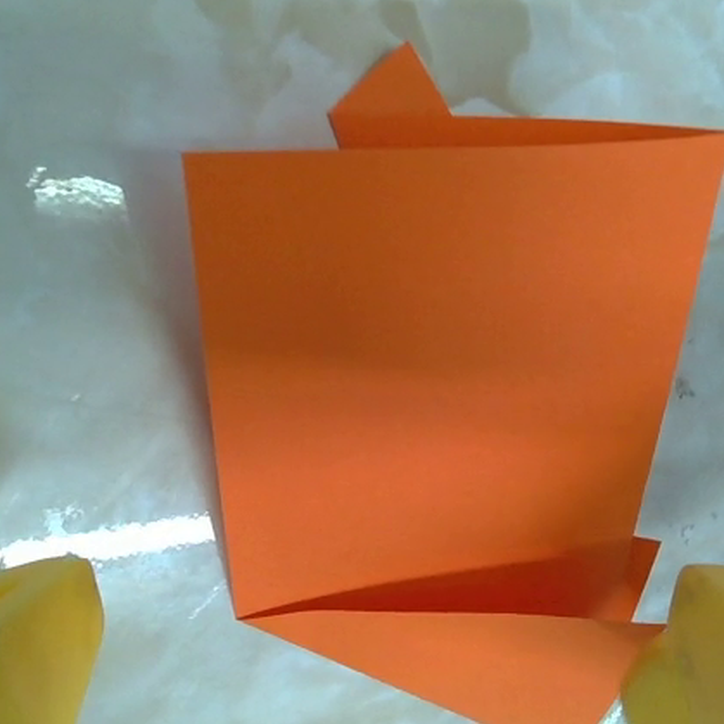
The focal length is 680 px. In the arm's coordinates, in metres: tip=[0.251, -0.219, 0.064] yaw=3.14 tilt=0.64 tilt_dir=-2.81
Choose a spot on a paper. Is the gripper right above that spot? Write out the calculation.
Paper: at (448, 298)
Where the gripper would land: (255, 482)
Error right in the picture ≈ 0.030 m
Error up in the picture ≈ 0.034 m
Picture right, in the arm's axes = (cos(yaw), sin(yaw)) = (cos(3.14), sin(3.14)) = (-1.000, 0.002)
Picture up, in the arm's axes = (-sin(yaw), cos(yaw)) = (-0.002, -1.000)
Move = error right × picture right + error up × picture up = 0.030 × (-1.000, 0.002) + 0.034 × (-0.002, -1.000) = (-0.030, -0.034) m
Goal = tip + move = (0.251, -0.219) + (-0.030, -0.034) = (0.221, -0.253) m
Distance to move = √((-0.030)² + (-0.034)²) = 0.045 m
Lined up (within 0.02 m)? 0.045 ≥ 0.02, so no
